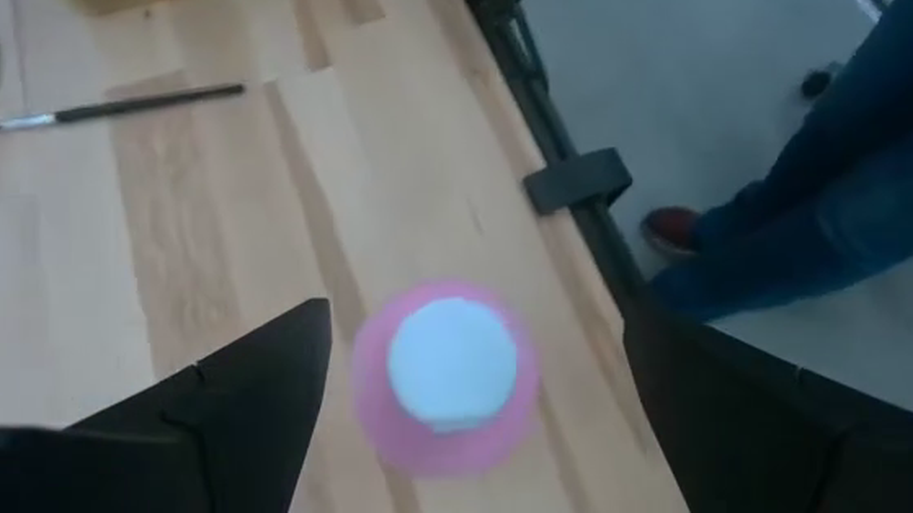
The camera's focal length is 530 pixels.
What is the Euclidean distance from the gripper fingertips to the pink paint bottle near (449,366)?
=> 0.5 inches
